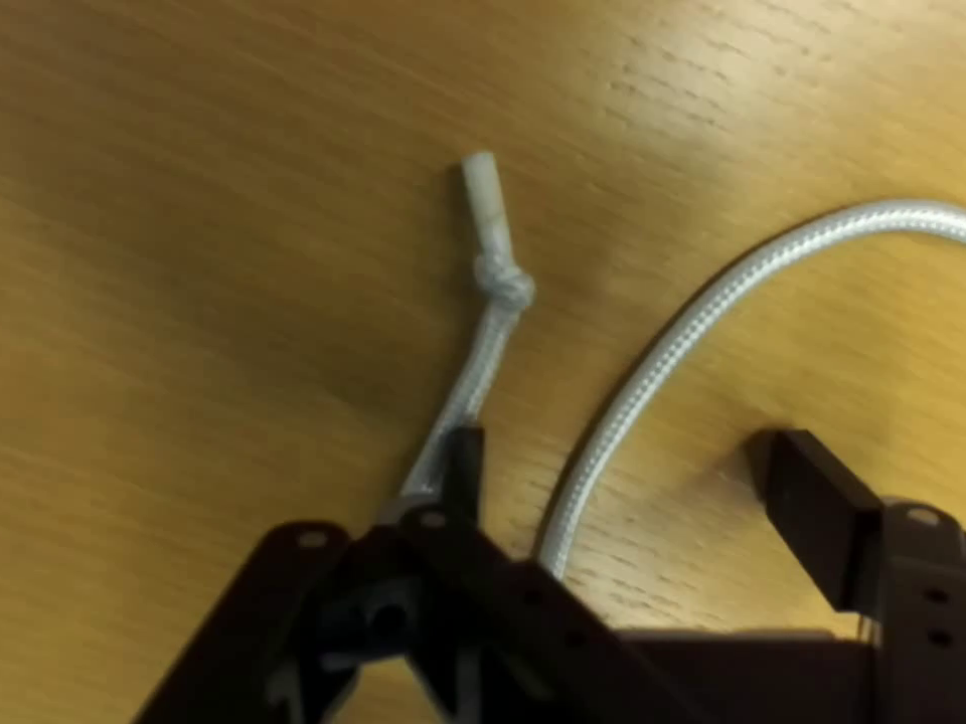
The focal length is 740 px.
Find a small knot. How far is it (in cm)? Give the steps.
Pixel: (504, 280)
Opposite edges: (477, 258), (528, 305)
Size in pixels = sqrt((528 - 477)^2 + (305 - 258)^2) = 69 px
Real size ≈ 1.5 cm
Distance = focal length * real size / size in pixels = 740 * 1.5 / 69 = 16.1 cm
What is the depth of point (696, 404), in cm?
16.6
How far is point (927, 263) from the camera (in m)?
0.159
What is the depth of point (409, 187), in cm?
15.2
